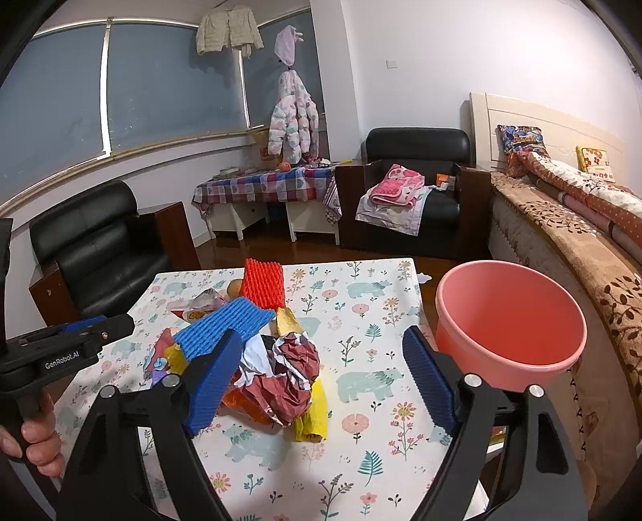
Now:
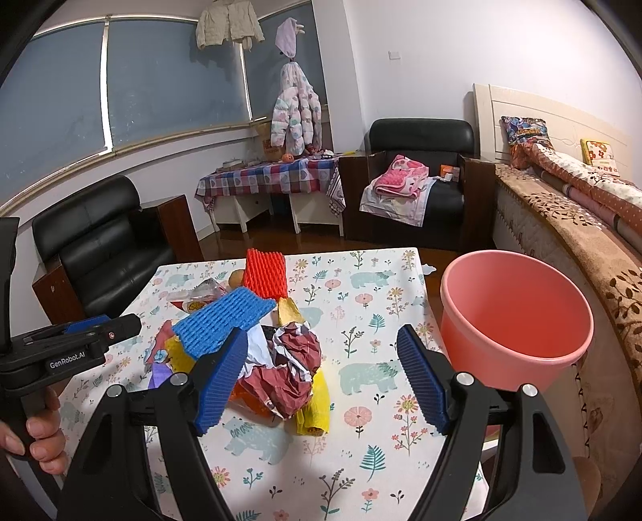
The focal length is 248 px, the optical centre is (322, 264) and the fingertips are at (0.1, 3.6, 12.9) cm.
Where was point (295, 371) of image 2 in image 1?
[294, 380]
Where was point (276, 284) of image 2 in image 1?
[274, 294]
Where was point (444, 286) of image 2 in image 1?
[439, 296]
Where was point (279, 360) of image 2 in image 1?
[279, 369]
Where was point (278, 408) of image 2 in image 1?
[278, 416]
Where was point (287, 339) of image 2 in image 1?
[287, 348]
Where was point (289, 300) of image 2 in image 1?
[287, 310]
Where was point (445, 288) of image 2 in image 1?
[440, 298]
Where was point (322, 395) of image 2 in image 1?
[320, 403]
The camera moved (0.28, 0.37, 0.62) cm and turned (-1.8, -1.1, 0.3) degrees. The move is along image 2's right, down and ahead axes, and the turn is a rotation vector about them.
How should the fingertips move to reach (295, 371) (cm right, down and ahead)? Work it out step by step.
In image 1: (294, 380)
Lens distortion: small
Corrected for the turn = (294, 380) rotated by (1.8, 1.1, -0.3) degrees = (300, 371)
Parallax in x = 300 - 295 = 5 px, too small to triangulate
Estimated depth: about 17.7 cm
Right of the camera: about -2.1 cm
Down from the camera: about 8.2 cm
From the fingertips = (right, down, depth) - fingertips = (-2.1, 8.2, 17.7) - (0.1, 3.6, 12.9) = (-2.2, 4.6, 4.8) cm
Between the fingers? no
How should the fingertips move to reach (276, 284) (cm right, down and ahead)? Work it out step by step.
In image 1: (274, 294)
Lens distortion: small
Corrected for the turn = (274, 294) rotated by (1.8, 1.1, -0.3) degrees = (279, 286)
Parallax in x = 279 - 276 = 3 px, too small to triangulate
Estimated depth: about 34.2 cm
Right of the camera = (x - centre x) * depth / focal length = (276 - 322) * 34.2 / 248 = -6.3 cm
Down from the camera = (y - centre y) * depth / focal length = (284 - 264) * 34.2 / 248 = 2.8 cm
From the fingertips = (right, down, depth) - fingertips = (-6.3, 2.8, 34.2) - (0.1, 3.6, 12.9) = (-6.4, -0.8, 21.3) cm
Between the fingers? no
